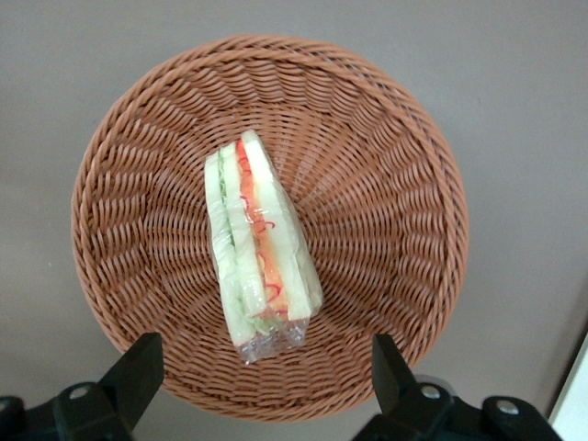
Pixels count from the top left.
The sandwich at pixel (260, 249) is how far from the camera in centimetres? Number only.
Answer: 21.2
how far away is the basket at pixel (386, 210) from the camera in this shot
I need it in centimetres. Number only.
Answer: 29.5
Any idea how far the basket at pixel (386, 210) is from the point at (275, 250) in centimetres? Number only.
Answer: 12.4
